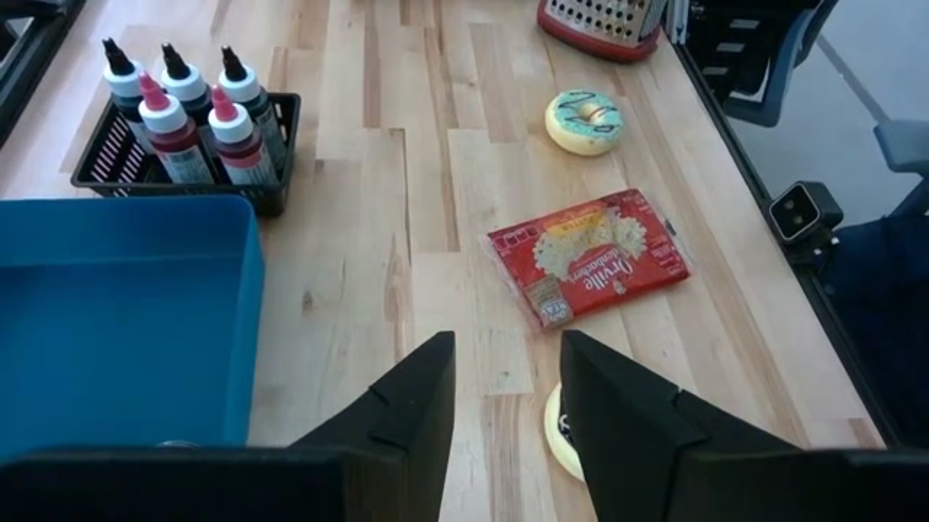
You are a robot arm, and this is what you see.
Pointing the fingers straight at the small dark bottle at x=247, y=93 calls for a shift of eighteen centimetres to the left and six centimetres up.
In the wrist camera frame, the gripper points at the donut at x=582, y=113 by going up.
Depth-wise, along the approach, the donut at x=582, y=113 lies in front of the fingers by forty-two centimetres.
